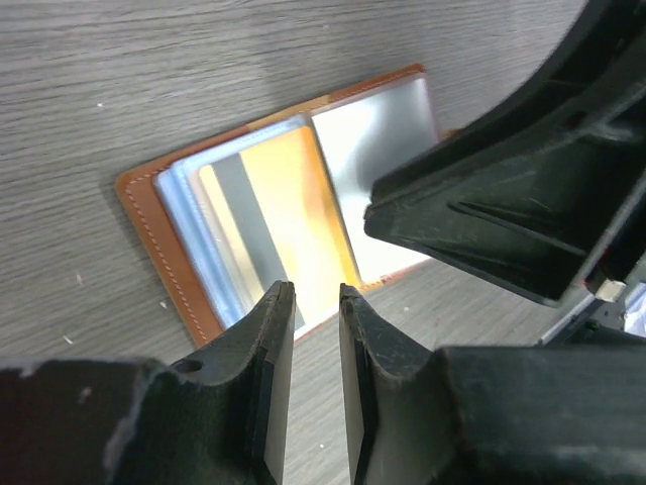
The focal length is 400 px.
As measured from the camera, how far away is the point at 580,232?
0.453 feet

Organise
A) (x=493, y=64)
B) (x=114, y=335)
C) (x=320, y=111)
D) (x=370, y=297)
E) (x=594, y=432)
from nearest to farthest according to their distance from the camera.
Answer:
1. (x=594, y=432)
2. (x=114, y=335)
3. (x=320, y=111)
4. (x=370, y=297)
5. (x=493, y=64)

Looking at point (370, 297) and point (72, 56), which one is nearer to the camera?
point (72, 56)

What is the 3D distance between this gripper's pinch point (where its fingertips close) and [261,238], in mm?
39

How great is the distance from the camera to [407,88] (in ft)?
0.68

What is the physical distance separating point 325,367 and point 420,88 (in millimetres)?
158

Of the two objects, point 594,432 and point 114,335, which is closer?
point 594,432

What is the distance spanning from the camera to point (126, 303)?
15.2cm

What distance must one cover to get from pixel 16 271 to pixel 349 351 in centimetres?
11.7

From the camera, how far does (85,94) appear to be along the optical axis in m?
0.14

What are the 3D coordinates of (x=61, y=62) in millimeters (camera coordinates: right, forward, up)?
(-87, 130, 60)

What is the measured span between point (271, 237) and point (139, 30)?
0.09 m

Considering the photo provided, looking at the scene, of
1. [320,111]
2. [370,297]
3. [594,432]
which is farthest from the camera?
[370,297]

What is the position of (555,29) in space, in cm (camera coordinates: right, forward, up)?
(17.6, 29.7, 16.3)

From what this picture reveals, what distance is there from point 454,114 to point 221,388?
24.2cm

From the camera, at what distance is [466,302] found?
0.28 metres

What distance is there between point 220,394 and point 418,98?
20.4 cm

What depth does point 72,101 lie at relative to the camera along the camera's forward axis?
133mm

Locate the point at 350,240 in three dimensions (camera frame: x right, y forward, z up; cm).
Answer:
(1.3, 20.0, 0.2)

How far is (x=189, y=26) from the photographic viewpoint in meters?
0.15

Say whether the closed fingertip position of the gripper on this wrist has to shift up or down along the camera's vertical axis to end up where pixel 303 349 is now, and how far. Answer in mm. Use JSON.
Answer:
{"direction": "down", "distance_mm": 35}

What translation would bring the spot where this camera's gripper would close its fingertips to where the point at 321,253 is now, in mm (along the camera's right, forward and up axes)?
(2, 43, 14)

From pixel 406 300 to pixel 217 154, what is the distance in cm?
14.5

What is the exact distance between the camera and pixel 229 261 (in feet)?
0.54

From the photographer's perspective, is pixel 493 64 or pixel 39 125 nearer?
pixel 39 125

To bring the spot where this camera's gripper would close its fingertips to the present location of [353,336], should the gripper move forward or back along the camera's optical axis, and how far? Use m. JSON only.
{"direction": "back", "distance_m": 0.057}

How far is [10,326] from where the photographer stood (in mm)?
132
